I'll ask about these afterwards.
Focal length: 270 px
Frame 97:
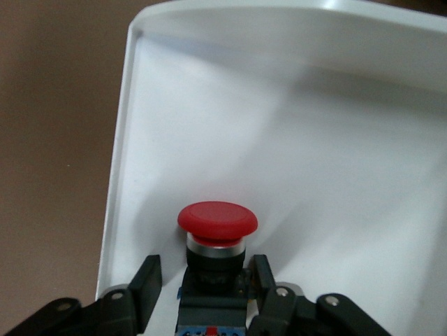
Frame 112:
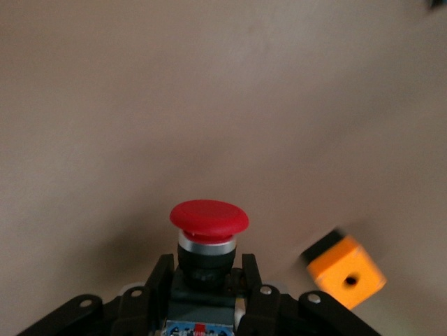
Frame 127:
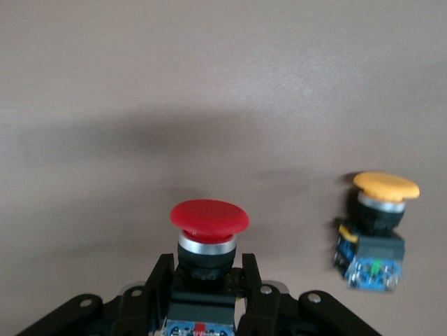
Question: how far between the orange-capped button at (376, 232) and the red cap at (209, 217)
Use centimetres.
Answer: 12.1

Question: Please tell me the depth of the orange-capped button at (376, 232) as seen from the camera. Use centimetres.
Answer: 17.9

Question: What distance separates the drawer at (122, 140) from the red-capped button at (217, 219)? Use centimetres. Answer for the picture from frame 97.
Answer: 6.7

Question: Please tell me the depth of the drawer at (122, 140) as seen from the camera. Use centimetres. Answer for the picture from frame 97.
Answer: 14.6

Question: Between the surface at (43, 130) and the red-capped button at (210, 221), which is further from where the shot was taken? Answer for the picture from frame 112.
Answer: surface at (43, 130)

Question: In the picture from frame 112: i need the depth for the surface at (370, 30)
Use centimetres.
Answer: 35.6

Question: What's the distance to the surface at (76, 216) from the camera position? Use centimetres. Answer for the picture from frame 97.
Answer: 22.0

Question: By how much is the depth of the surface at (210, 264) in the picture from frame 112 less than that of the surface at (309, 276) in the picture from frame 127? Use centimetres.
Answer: 8.6

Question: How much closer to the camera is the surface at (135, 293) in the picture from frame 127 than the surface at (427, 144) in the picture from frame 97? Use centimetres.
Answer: 3.9

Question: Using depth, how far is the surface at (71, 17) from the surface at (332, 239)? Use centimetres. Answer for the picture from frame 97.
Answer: 24.2

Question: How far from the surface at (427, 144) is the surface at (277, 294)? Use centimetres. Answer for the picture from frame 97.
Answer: 12.2

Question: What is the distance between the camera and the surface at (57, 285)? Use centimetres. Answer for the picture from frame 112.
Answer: 40.4

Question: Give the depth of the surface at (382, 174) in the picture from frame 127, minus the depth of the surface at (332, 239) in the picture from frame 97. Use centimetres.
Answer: 2.9

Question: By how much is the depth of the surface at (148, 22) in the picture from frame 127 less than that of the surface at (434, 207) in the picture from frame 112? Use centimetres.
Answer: 25.4

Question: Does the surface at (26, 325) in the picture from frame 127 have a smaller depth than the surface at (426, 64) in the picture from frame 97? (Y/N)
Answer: N

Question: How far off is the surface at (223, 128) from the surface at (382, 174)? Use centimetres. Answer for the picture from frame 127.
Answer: 11.6

